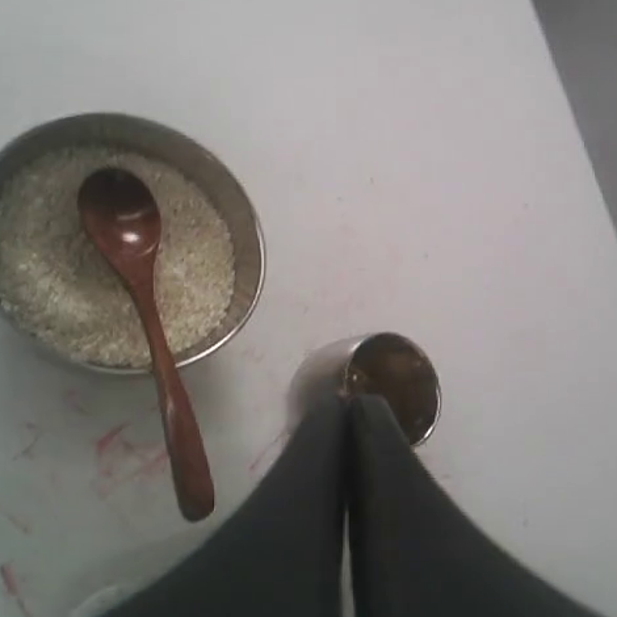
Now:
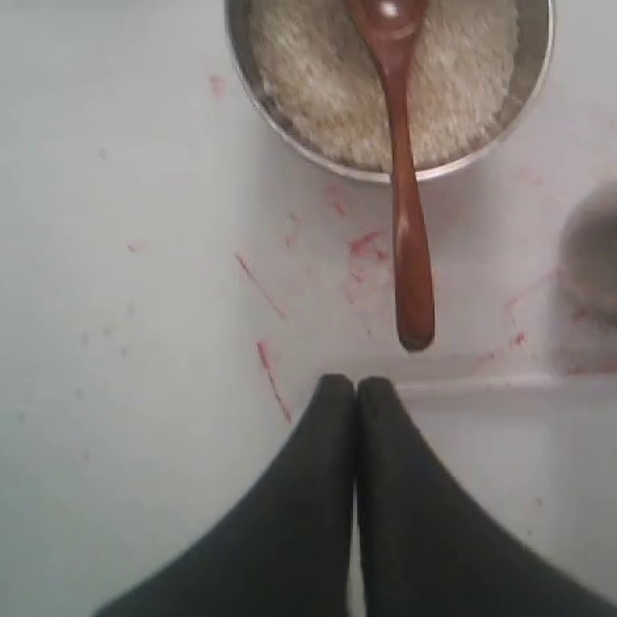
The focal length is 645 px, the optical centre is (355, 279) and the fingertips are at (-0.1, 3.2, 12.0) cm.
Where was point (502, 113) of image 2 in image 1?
[230, 308]
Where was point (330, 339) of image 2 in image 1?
[85, 541]
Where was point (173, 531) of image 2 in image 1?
out of view
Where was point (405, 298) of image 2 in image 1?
[184, 474]
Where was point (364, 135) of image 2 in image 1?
[111, 339]
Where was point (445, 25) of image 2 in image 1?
[173, 245]
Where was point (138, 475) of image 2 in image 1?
out of view
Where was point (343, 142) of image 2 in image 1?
[90, 347]
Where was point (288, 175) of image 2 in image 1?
[23, 387]
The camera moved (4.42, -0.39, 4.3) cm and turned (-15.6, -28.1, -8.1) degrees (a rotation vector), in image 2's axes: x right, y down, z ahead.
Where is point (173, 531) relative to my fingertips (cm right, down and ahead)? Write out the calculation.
Same point in image 1: out of view, so can't triangulate
Depth by eye ~ 32.3 cm
Right of the camera ~ -9.0 cm
Down from the camera ~ 12.5 cm
From the fingertips = (right, down, depth) - fingertips = (-9.0, 12.5, 32.3) - (-0.1, 3.2, 12.0) = (-8.9, 9.3, 20.3) cm
Between the fingers? no
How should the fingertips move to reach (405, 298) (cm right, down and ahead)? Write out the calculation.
Same point in image 1: (184, 474)
Lens distortion: small
With the camera's turn undone = (184, 474) rotated by (15.6, 28.1, 8.1) degrees = (496, 286)
Disparity in x = 496 - 405 = 91 px
Pixels from centre = 496 - 355 = 141 px
Depth = (focal length * move right - pixels from centre * move ahead) / disparity = (645 * 4.42 - 141 * 4.3) / 91 = (2850.9 - 606.3) / 91 = 2244.6 / 91 = 24.7 cm
Right of the camera = (x - centre x) * depth / focal length = (405 - 355) * 24.7 / 645 = 1.9 cm
Down from the camera = (y - centre y) * depth / focal length = (298 - 279) * 24.7 / 645 = 0.7 cm
From the fingertips = (right, down, depth) - fingertips = (1.9, 0.7, 24.7) - (-0.1, 3.2, 12.0) = (2.0, -2.5, 12.7) cm
Between the fingers? no
